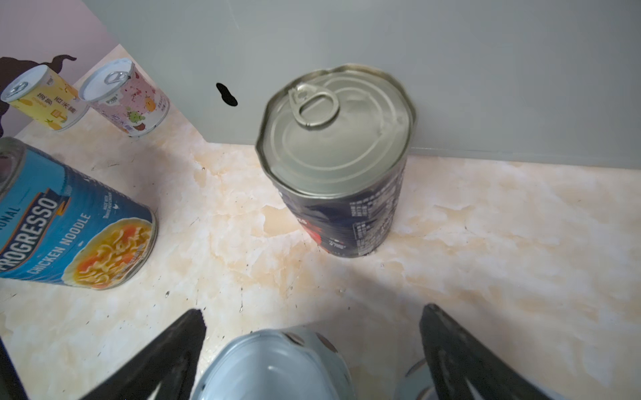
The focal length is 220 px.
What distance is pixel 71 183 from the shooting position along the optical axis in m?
0.172

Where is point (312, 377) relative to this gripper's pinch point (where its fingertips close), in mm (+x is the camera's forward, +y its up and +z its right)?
(6, -28, 2)

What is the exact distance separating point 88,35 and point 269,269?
0.664 meters

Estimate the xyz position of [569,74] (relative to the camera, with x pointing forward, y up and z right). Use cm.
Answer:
(12.1, 5.8, 13.9)

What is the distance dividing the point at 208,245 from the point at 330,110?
0.567ft

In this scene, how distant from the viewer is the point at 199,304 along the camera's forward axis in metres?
0.191

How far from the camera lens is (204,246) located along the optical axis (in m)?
0.215

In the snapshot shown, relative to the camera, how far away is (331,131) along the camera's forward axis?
0.338 ft

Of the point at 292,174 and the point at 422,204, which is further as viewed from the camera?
the point at 422,204

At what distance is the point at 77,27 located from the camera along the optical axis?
474 mm

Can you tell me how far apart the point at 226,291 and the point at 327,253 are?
3.57 inches

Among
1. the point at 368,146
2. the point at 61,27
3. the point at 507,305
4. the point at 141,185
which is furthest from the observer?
the point at 61,27

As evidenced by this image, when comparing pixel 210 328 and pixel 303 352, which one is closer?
pixel 303 352

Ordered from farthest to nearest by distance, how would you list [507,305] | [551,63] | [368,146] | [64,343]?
[64,343] > [507,305] > [551,63] > [368,146]

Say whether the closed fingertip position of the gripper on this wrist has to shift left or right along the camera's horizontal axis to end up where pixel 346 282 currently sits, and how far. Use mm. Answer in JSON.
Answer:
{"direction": "right", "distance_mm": 28}

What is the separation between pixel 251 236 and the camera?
0.207m

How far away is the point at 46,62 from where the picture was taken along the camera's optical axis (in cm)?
45.6

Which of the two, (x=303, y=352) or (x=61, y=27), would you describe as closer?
(x=303, y=352)

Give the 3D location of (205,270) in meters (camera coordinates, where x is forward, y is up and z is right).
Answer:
(0.204, -0.068, -0.095)

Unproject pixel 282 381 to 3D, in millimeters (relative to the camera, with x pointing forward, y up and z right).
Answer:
(103, -82, -13)

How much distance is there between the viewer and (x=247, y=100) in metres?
0.197

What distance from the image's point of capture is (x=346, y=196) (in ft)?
0.299

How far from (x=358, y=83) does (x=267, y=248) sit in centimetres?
14.5

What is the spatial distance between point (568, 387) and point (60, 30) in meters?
0.837

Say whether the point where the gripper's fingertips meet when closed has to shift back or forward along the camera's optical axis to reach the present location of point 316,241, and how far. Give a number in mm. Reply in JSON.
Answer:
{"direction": "forward", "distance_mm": 83}

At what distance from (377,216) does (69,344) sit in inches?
11.41

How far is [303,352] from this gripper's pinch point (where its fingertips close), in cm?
2.4
